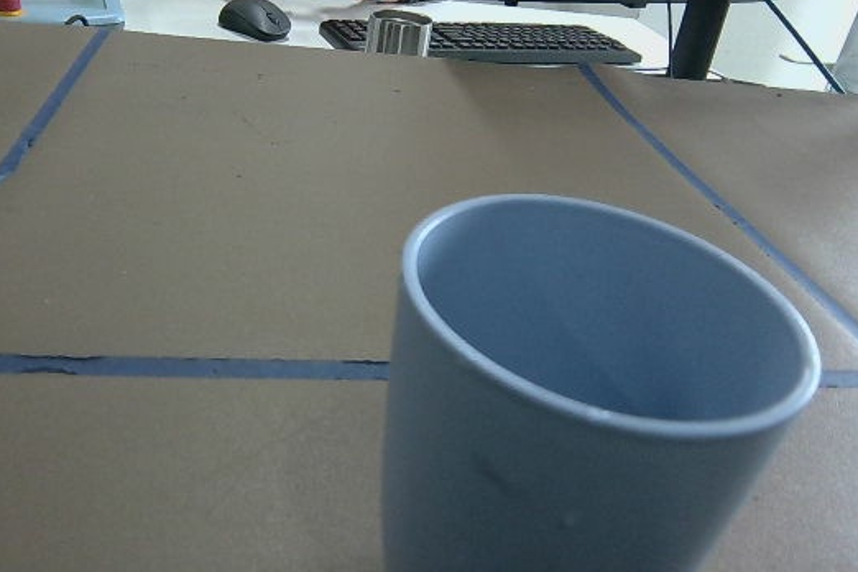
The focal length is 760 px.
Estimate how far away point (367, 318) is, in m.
0.313
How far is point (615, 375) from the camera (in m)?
0.188
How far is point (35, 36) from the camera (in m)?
0.569
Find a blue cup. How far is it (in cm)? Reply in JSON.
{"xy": [599, 377], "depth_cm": 19.1}
